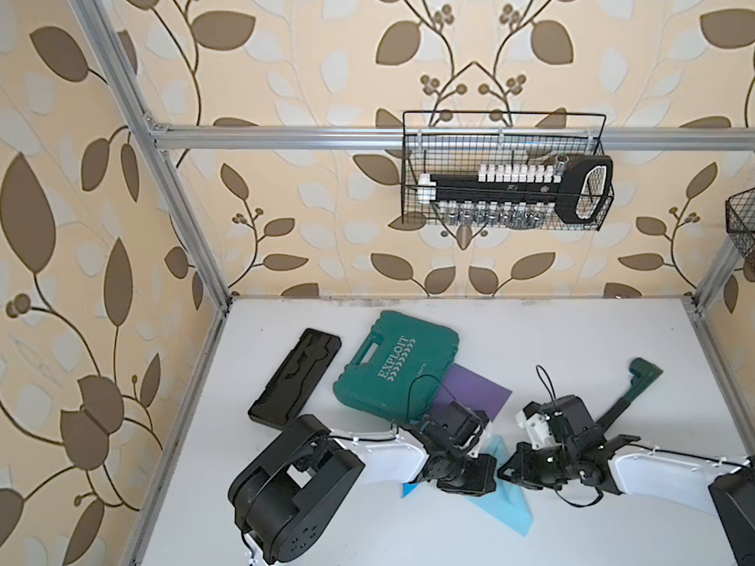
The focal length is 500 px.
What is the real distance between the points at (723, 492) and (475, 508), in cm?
48.9
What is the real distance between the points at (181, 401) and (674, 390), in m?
1.06
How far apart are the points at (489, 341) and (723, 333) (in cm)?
58.1
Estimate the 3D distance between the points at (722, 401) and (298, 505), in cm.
91.1
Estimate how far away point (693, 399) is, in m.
1.04
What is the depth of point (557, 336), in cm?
119.3
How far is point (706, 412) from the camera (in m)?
1.02
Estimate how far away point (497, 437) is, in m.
0.99
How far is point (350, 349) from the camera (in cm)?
113.8
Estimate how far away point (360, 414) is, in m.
1.00
